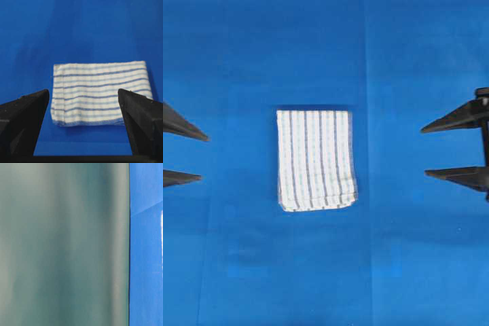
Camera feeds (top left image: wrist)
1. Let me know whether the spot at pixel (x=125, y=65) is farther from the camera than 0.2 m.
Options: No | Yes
Yes
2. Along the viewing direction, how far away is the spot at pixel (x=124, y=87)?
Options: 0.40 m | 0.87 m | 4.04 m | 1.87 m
0.40 m
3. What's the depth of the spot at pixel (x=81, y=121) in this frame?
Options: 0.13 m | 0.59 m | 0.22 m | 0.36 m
0.36 m
